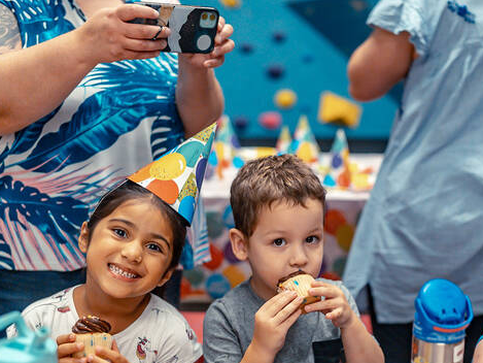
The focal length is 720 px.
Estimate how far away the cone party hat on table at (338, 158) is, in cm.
312.1
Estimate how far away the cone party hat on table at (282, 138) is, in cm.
366.8
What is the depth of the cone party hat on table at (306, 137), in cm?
326.8
